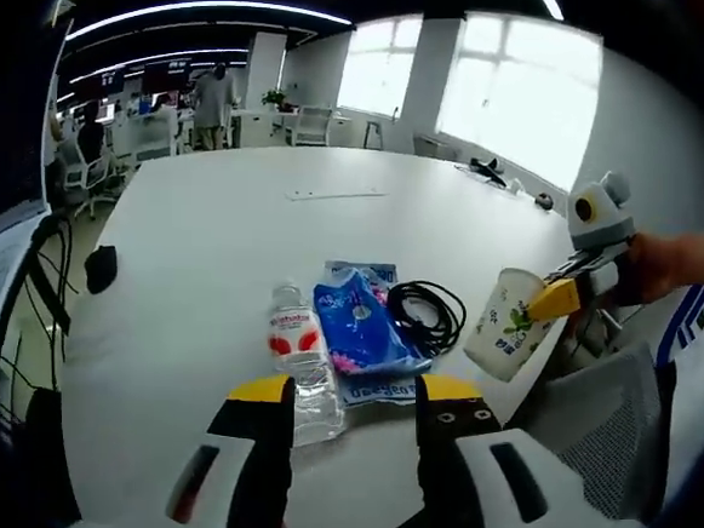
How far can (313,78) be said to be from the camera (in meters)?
4.511

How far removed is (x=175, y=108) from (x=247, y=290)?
2.755m

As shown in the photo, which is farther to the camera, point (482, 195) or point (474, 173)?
point (474, 173)

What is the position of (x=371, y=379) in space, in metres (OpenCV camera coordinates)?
(0.018, 0.108, 0.222)

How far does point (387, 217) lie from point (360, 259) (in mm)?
201

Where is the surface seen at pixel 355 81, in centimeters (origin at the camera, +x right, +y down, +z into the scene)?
(5.2, -325.8, 372.6)

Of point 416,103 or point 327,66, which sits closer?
point 416,103

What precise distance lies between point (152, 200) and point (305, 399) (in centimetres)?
58.5

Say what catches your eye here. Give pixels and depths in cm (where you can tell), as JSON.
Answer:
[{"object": "white table", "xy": [204, 256], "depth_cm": 34.5}, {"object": "thin strip", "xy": [336, 196], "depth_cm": 62.1}, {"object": "red label", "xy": [307, 340], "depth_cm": 20.4}, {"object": "blue packet", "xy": [362, 325], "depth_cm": 26.9}, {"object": "grey mesh chair", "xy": [590, 425]}, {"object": "black cable coil", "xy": [430, 314]}]

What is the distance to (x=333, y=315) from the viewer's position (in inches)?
10.94

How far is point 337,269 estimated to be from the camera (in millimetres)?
346

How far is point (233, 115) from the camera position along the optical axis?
2.400 metres

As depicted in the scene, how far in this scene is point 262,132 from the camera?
2792 mm

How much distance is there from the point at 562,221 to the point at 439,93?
87.53 inches

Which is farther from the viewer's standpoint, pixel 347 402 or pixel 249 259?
pixel 249 259

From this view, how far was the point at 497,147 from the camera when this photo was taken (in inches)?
86.79

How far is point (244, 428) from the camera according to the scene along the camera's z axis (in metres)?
0.064

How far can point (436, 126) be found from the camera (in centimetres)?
268.4
